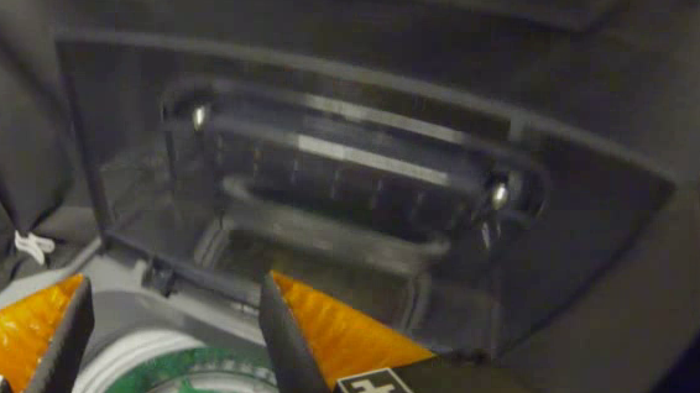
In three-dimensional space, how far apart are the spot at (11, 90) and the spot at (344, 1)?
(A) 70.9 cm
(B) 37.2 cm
(A)
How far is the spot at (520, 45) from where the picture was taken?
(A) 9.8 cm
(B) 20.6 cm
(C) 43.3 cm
(C)
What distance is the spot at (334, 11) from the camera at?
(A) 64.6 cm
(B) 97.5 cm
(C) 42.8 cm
(C)
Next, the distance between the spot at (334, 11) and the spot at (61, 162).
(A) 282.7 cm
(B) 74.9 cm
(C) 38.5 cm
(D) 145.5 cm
(B)
